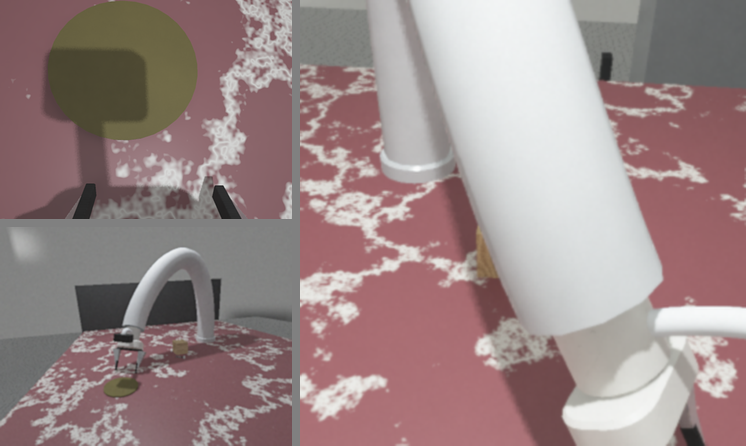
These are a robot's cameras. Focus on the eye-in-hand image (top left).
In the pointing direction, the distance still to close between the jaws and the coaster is 40 mm.
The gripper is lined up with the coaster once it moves 20 mm to the left and 60 mm up.
